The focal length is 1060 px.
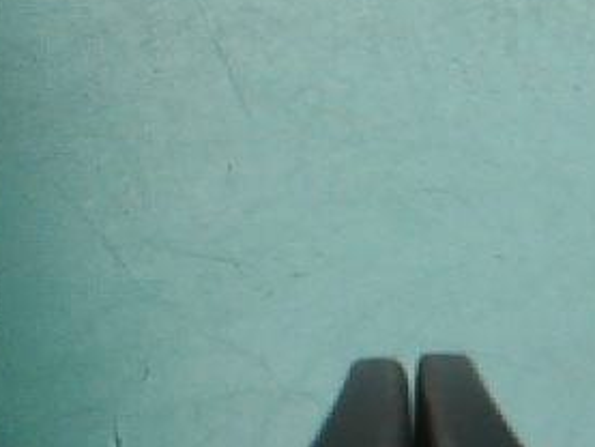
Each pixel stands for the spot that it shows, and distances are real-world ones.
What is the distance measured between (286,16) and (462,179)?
0.065 m

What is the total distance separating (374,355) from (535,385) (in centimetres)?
3.7

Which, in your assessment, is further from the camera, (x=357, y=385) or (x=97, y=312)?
(x=97, y=312)

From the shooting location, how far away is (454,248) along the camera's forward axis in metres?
0.252

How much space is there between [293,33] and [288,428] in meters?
0.105

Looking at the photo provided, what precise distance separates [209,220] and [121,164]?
0.083 ft

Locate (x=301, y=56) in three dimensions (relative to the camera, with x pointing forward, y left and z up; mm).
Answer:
(274, -1, 43)

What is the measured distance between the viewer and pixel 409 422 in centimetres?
10.1

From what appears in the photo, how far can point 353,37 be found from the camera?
10.96 inches

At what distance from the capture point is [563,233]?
25.7 centimetres

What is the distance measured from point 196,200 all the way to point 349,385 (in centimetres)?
14.8

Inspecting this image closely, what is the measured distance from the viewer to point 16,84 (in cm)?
26.3

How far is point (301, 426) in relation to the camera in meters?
0.230

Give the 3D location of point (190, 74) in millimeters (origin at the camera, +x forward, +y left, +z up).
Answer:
(269, 27, 38)

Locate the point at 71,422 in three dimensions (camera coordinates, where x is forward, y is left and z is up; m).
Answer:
(0.227, 0.045, -0.040)

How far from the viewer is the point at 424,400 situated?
0.103 metres

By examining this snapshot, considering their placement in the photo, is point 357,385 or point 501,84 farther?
point 501,84

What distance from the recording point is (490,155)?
265mm

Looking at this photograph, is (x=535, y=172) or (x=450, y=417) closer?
(x=450, y=417)

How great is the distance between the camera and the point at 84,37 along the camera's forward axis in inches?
10.67

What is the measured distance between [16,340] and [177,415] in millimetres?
38
